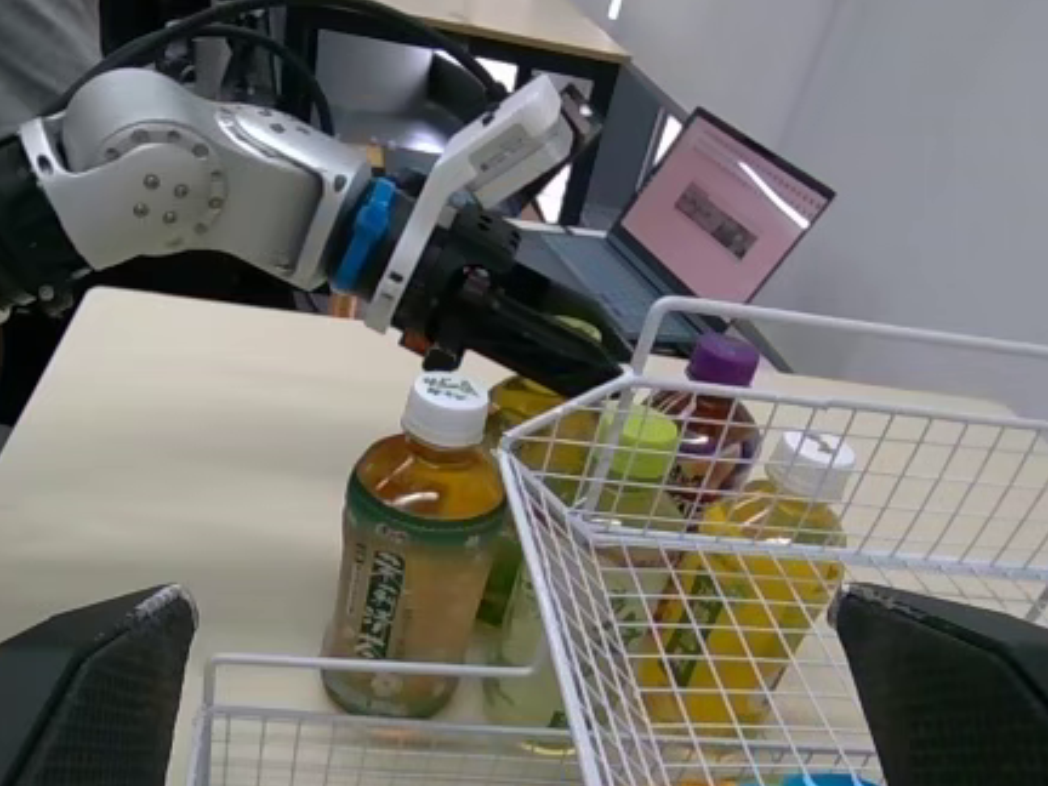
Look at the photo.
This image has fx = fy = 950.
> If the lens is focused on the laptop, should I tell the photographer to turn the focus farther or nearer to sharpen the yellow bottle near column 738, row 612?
nearer
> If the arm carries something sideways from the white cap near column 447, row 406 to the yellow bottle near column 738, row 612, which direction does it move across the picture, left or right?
right
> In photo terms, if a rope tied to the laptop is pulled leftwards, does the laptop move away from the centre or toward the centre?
toward the centre
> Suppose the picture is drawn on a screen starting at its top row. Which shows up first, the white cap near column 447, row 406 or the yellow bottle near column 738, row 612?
the white cap
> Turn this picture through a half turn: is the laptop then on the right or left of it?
left
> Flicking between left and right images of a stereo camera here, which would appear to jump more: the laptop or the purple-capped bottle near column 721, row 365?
the purple-capped bottle
